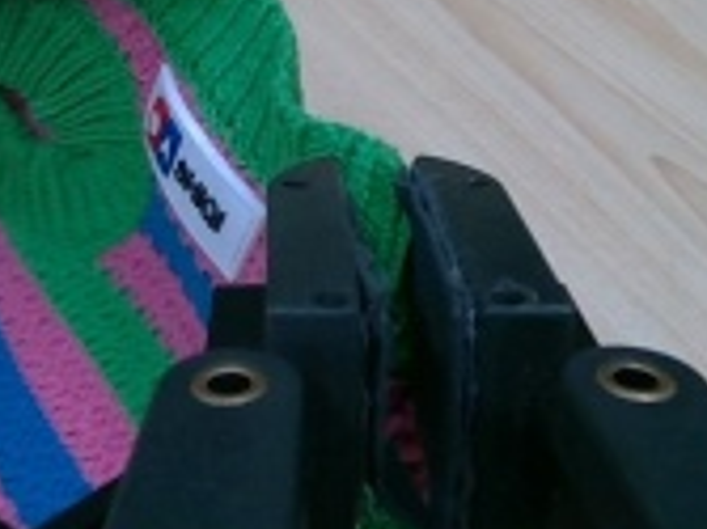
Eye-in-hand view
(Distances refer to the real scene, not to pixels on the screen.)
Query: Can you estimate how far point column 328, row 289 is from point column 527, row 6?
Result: 0.21 m
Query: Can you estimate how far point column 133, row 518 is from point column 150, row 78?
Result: 0.11 m
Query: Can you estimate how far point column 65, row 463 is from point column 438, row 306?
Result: 0.12 m
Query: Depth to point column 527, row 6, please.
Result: 0.27 m
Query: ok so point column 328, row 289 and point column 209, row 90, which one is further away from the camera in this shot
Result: Point column 209, row 90
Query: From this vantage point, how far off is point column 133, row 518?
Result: 0.06 m
